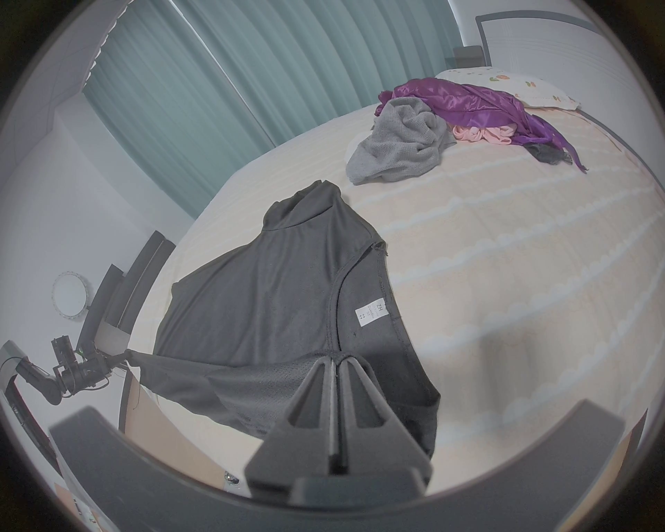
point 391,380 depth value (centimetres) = 13.6
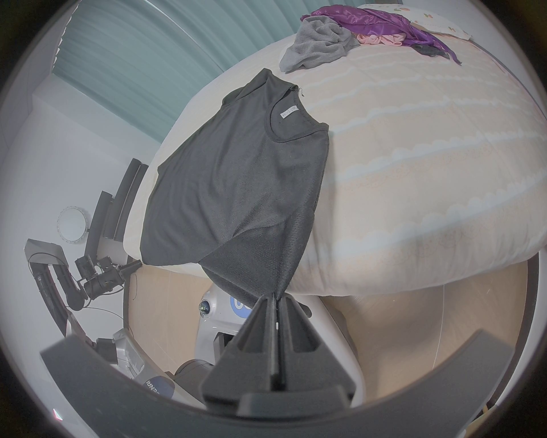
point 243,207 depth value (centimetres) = 19.5
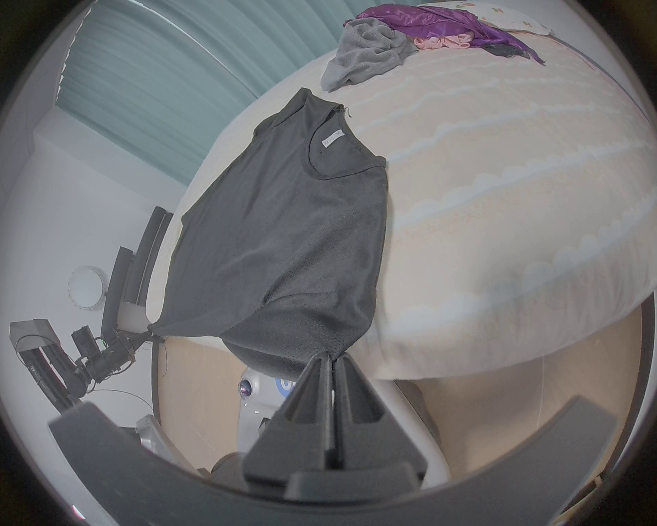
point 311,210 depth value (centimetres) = 18.1
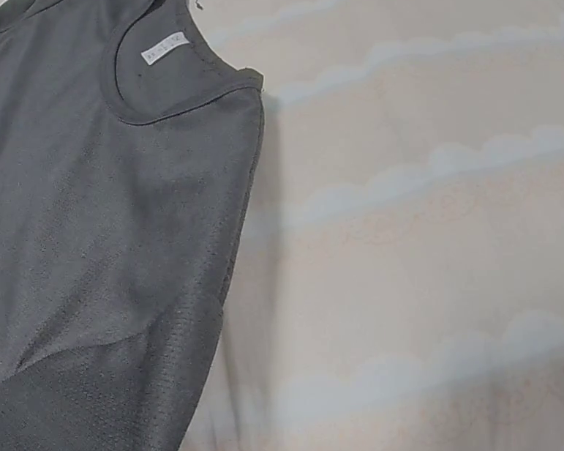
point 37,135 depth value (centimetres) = 23.2
